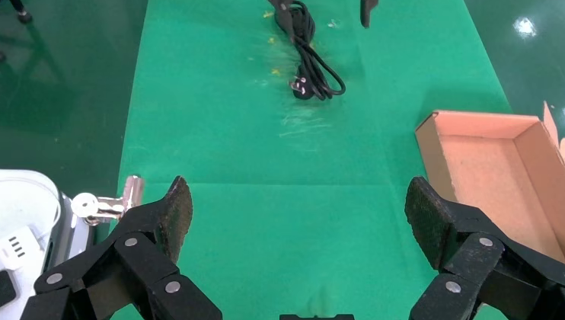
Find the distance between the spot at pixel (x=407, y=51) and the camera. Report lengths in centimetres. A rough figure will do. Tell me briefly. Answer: 59 centimetres.
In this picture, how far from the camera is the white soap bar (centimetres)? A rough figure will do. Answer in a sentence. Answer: This image doesn't seem to have a white soap bar in it.
